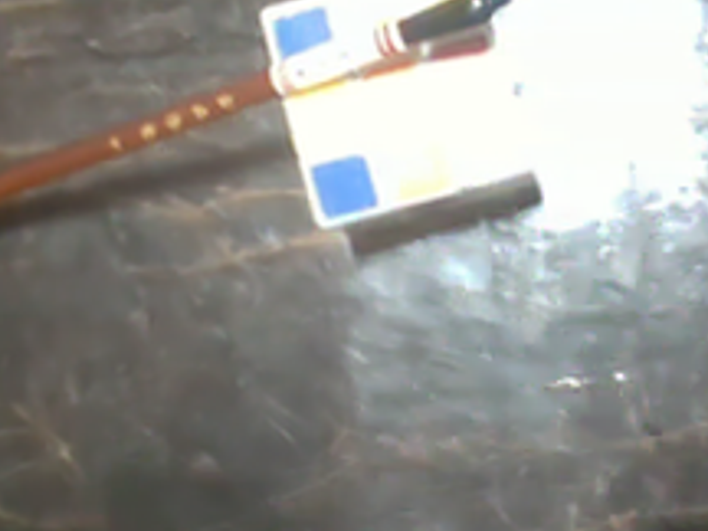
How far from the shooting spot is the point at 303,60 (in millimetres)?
363

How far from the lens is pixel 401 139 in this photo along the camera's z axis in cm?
36.7

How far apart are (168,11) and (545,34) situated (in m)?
0.11

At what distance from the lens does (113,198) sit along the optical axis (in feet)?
1.43

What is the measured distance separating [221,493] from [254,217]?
0.260 feet

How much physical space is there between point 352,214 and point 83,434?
11.8 centimetres

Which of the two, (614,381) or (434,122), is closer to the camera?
(434,122)

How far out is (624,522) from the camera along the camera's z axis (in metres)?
0.41

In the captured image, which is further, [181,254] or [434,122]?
[181,254]

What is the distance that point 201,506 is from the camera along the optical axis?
0.43 meters

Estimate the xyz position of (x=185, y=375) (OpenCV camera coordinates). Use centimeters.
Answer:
(-4.8, 3.1, 43.2)

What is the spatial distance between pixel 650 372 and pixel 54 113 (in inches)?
7.28

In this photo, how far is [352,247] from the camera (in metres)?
0.42

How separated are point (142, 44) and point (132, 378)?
95 mm

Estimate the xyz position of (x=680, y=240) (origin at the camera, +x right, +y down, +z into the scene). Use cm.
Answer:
(9.1, -0.7, 40.9)

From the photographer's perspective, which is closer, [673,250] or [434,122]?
[434,122]

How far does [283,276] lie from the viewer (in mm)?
428

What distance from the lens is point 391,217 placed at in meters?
0.42

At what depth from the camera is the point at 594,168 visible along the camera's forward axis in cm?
41.4

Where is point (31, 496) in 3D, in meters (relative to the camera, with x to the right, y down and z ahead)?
(-0.091, 0.066, 0.438)

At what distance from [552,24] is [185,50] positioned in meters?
0.10
